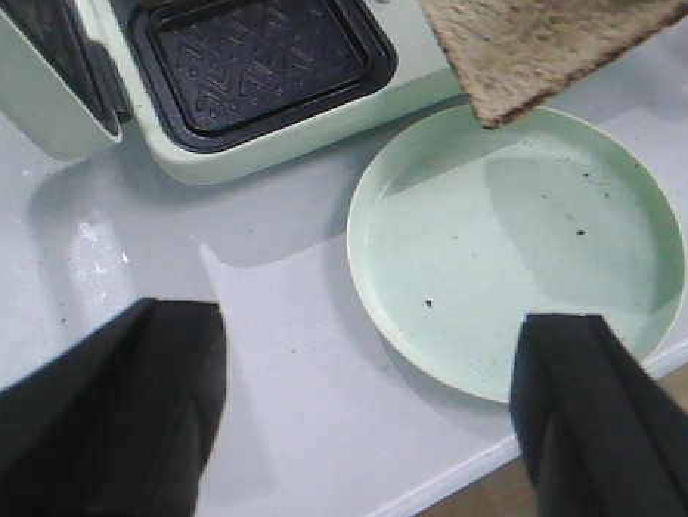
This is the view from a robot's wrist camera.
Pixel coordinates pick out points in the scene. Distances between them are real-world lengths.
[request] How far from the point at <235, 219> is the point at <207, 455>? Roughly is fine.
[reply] About 33 cm
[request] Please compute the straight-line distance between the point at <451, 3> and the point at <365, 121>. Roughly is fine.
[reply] About 11 cm
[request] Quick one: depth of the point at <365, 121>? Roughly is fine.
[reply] About 42 cm
